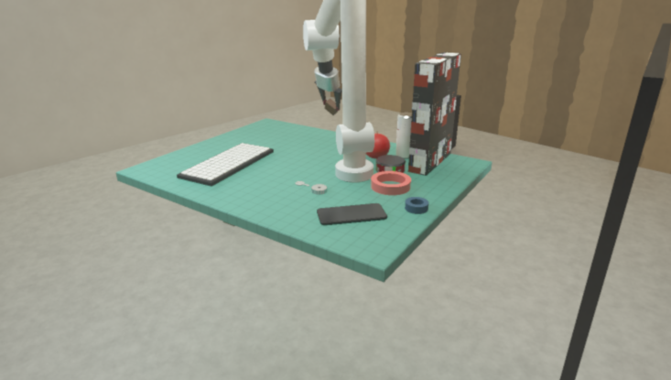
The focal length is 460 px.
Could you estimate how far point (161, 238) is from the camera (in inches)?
104.31

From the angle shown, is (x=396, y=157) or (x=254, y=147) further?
(x=254, y=147)

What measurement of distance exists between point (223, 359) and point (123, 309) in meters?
0.613

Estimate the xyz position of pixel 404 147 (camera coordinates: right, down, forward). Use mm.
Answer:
(208, -128, 1393)

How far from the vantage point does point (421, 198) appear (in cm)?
111.8

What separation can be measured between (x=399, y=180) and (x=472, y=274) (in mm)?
1282

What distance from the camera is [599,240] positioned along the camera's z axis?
63.0 cm

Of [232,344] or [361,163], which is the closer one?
[361,163]

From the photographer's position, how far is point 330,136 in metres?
1.613

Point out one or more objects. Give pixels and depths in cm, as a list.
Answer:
- box [433,111]: 121.9 cm
- can [390,164]: 127.7 cm

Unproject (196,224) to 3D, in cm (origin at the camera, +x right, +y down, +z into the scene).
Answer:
(-86.6, 21.7, 279.8)

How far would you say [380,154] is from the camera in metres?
1.377

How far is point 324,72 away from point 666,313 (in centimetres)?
186.8

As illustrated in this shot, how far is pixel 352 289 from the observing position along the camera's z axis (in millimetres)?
2212

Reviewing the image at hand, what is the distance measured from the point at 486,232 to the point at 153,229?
6.566 feet

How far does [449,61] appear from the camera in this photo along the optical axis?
124.6cm

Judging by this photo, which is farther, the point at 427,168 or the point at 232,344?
the point at 232,344

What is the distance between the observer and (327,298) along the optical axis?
2154 millimetres
